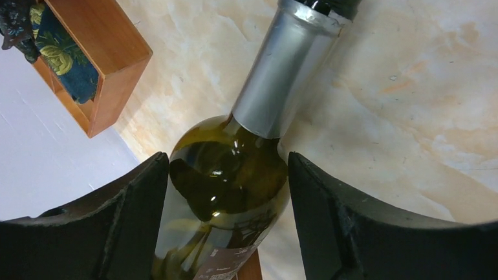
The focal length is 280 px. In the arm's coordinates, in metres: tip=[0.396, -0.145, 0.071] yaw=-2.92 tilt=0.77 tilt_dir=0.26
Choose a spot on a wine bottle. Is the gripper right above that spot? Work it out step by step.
Wine bottle: at (226, 198)
Spot straight below the gripper: (228, 161)
Gap right in the picture: about 0.017 m
Gap up in the picture: about 0.007 m (measured parallel to the ground, though from here the point appears below the landing spot)
Picture right, in the arm's axes = (cos(yaw), sin(yaw)) = (cos(-2.92), sin(-2.92)) = (-0.976, -0.220)
Picture up, in the arm's axes = (-sin(yaw), cos(yaw)) = (0.220, -0.976)
Move = gap right * picture right + gap up * picture up = 0.017 * (-0.976, -0.220) + 0.007 * (0.220, -0.976) = (-0.015, -0.011) m
Goal = tip + move = (0.396, -0.145) + (-0.015, -0.011) = (0.381, -0.156) m
Length of the move = sqrt((-0.015)^2 + (-0.011)^2) = 0.019 m
Lined up (within 0.02 m)? 0.019 < 0.02, so yes
